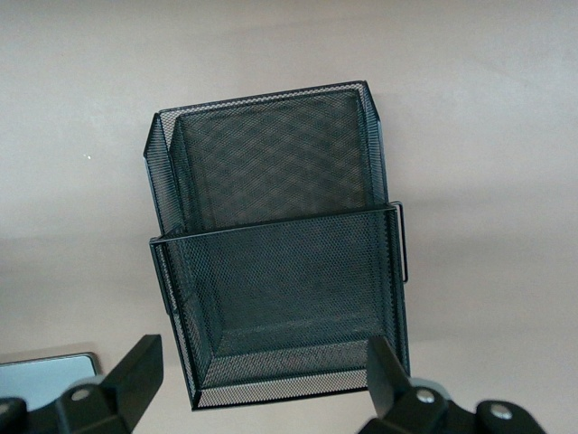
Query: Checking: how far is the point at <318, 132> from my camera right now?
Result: 0.471m
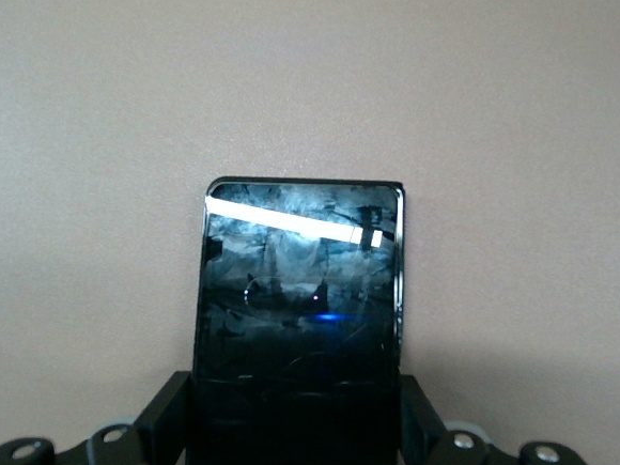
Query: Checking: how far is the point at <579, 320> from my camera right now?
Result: 0.146m
